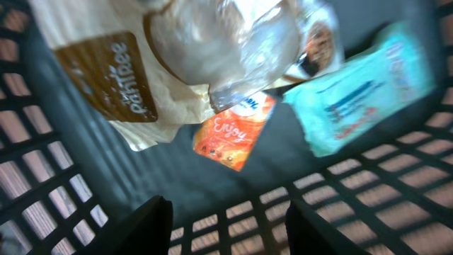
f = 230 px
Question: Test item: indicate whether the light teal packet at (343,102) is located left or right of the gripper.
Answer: My answer: right.

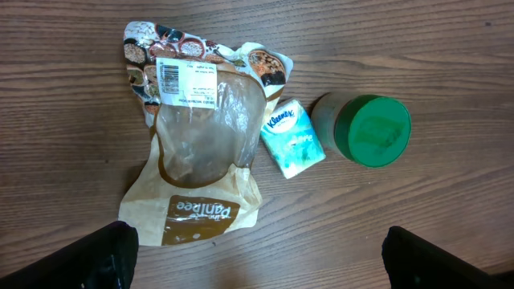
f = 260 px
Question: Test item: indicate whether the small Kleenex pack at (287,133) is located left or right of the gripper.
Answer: My answer: right.

